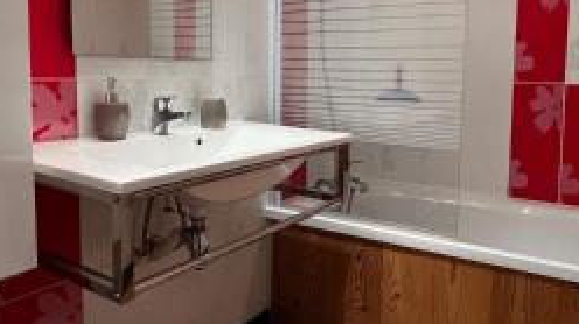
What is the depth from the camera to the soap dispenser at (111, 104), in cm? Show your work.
Edges: (111, 76), (111, 141)
True size across the line of sight ≈ 17.9 cm
Apparent size = 141 − 76 = 65 px
Focal length ≈ 490 px
Distance from the camera = focal length × true size / apparent size = 490 × 17.9 / 65 = 134.9 cm
